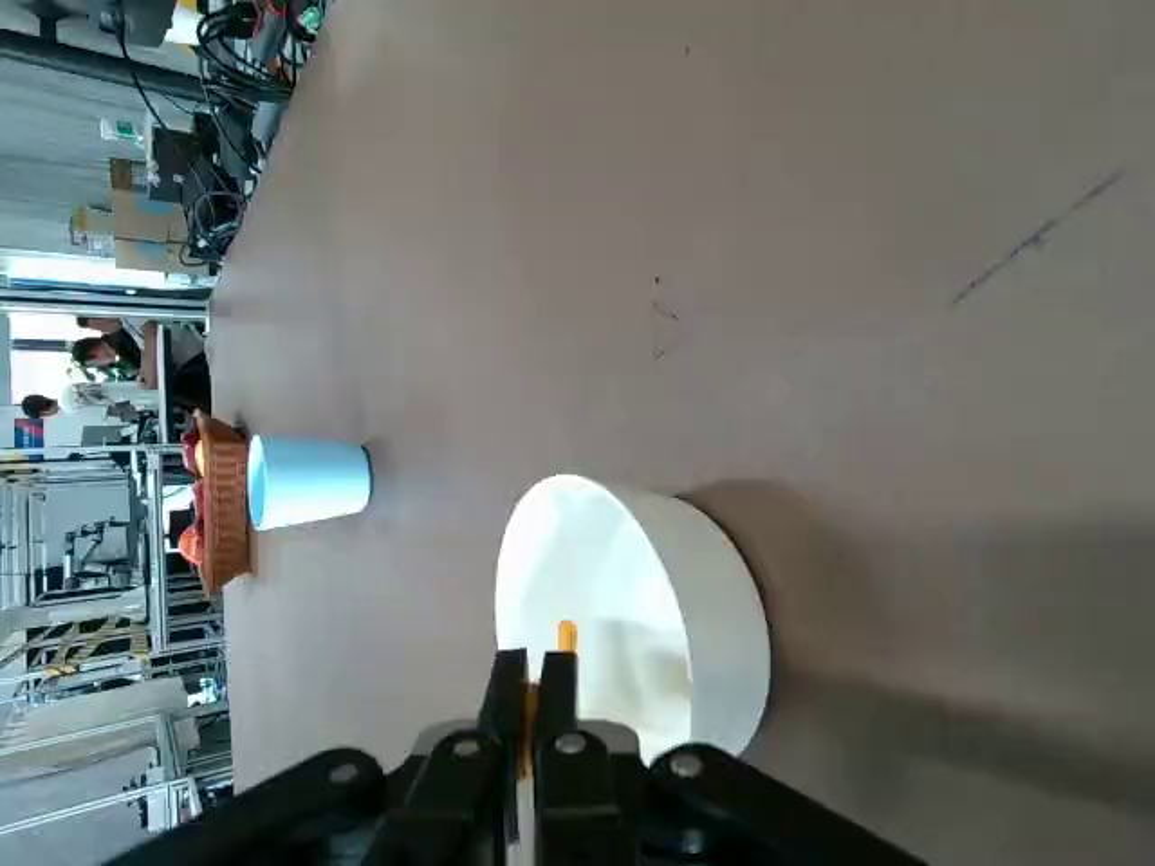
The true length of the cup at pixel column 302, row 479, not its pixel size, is 4 in.
